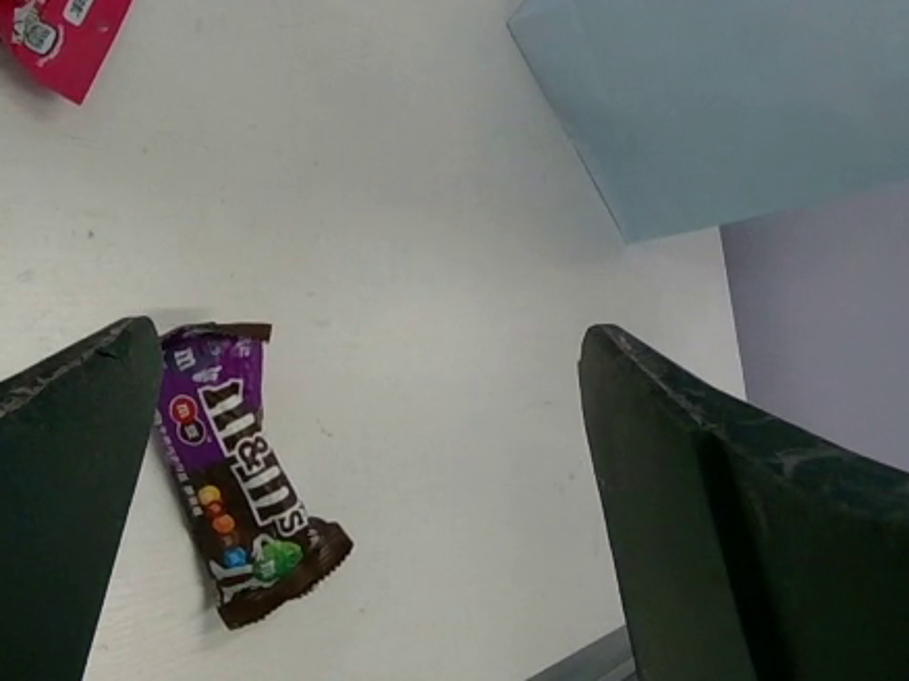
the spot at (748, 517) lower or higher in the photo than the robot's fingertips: lower
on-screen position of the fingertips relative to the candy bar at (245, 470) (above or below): above
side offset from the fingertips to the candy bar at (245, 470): left 0.055 m
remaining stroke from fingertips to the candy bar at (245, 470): 0.055 m
